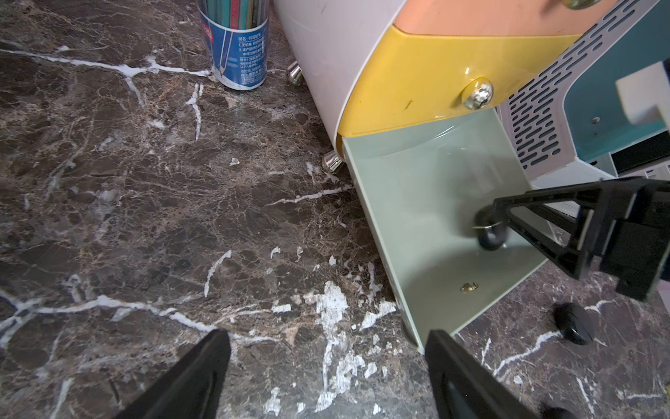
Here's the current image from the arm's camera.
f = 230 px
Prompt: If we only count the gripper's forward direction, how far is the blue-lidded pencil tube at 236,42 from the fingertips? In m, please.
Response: 0.211

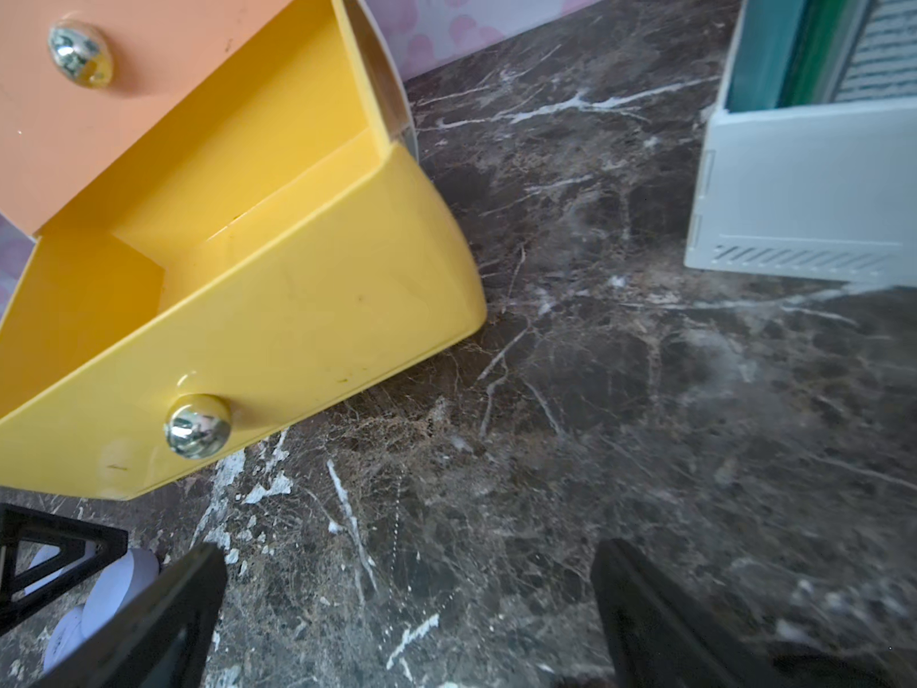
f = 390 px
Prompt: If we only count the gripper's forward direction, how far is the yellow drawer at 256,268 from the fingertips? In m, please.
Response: 0.040

